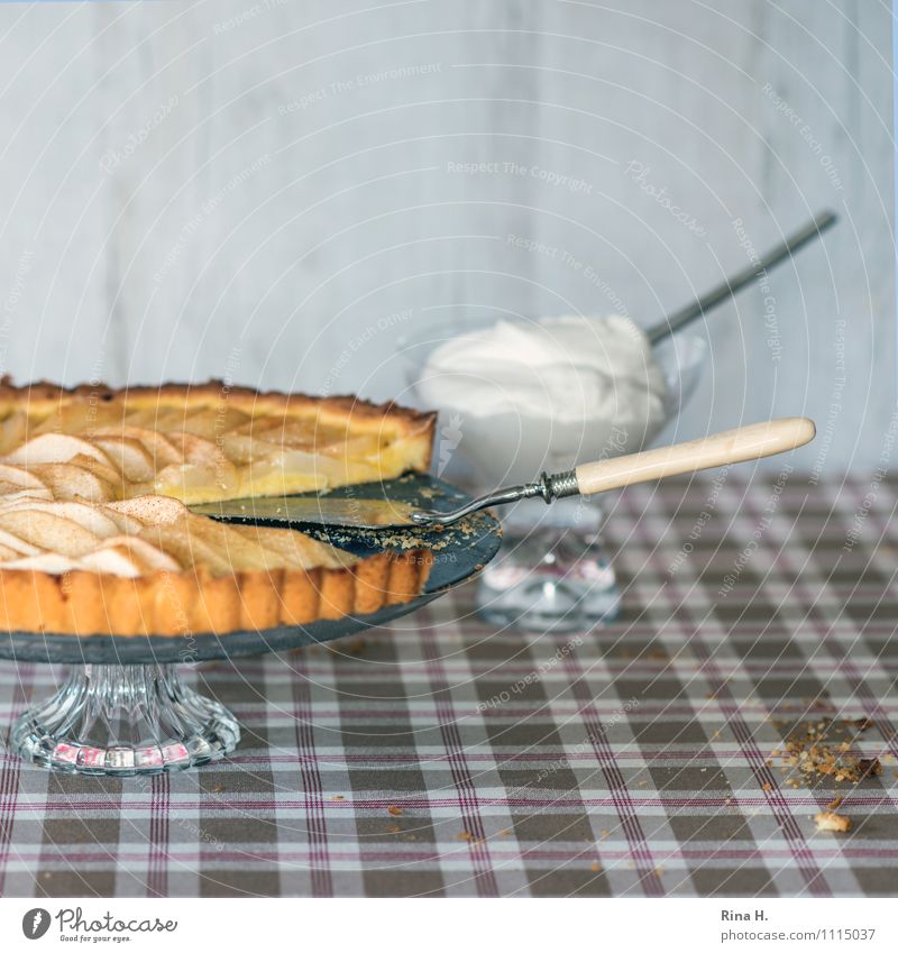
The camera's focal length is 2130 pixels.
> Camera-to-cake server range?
79.9 cm
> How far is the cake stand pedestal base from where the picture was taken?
80.7 cm
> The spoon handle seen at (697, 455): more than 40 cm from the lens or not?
yes
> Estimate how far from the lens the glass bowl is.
93.7 cm
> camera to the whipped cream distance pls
93.2 cm
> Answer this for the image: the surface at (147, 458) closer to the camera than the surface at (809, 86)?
yes
